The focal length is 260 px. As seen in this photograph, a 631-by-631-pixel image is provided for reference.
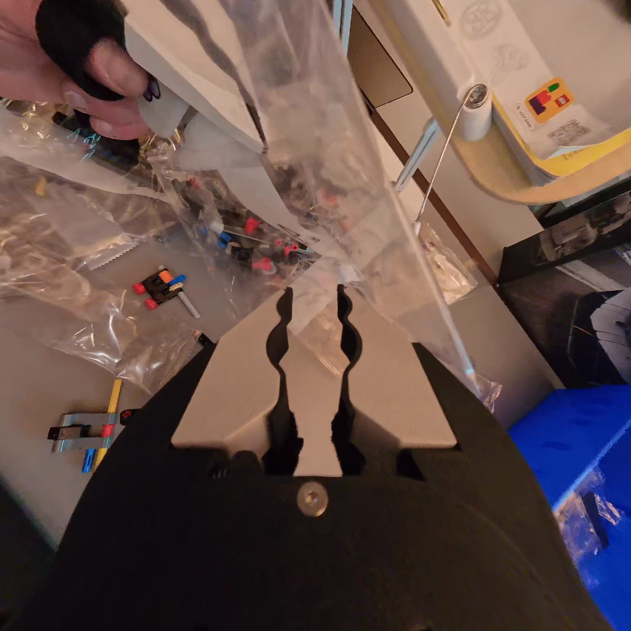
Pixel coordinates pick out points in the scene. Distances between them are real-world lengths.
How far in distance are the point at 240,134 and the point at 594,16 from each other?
18.4cm

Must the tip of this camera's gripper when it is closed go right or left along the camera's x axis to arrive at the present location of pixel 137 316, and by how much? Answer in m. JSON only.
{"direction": "left", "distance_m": 0.154}

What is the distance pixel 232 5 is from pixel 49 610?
22.1 centimetres

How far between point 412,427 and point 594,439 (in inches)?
12.06

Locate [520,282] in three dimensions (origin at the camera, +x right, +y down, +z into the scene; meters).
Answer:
(0.269, -0.043, 0.347)

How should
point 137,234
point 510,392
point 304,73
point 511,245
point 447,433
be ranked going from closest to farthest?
point 447,433 → point 304,73 → point 137,234 → point 510,392 → point 511,245

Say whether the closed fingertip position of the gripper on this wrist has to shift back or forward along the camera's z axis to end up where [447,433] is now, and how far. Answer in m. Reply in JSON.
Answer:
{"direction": "back", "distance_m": 0.088}

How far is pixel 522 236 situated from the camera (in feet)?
1.370

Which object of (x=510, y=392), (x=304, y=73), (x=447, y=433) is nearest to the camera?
(x=447, y=433)

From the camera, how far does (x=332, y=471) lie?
254 mm

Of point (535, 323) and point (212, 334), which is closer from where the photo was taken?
point (212, 334)

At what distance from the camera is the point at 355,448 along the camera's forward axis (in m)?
0.258

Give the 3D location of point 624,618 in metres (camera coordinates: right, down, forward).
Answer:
(0.315, 0.309, 0.270)

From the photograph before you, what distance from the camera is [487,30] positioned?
14.6 cm

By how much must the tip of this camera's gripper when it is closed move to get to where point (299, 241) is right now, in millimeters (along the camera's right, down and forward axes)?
(-14, -46, 63)

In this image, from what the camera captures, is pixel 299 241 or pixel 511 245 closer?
pixel 299 241

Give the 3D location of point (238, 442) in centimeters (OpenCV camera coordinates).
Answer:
(-1.9, 3.1, 6.4)

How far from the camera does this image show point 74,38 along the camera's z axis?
0.116 meters

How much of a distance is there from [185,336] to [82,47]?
0.183m

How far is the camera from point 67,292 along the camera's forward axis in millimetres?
215

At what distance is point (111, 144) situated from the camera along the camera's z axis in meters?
0.227

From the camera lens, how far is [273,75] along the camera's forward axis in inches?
4.89

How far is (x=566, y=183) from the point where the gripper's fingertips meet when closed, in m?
0.160

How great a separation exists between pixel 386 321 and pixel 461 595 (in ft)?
0.252

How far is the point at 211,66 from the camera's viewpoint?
120 mm

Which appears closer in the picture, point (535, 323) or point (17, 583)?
point (17, 583)

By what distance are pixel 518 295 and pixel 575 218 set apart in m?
0.104
